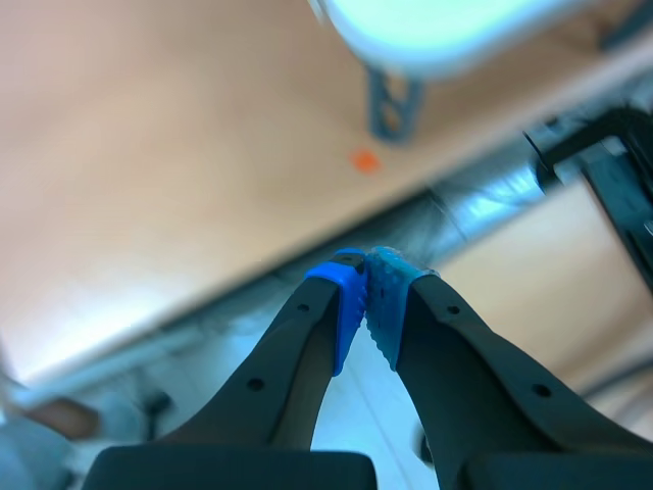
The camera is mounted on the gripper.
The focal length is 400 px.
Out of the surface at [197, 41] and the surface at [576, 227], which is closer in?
surface at [576, 227]
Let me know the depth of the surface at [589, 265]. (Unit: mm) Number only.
403
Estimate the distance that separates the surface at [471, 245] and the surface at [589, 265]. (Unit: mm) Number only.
116
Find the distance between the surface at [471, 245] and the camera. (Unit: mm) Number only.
430
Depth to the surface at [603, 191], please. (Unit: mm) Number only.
402
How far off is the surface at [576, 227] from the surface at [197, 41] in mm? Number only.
472
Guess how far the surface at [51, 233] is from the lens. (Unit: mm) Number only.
493
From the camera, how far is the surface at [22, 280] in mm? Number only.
495
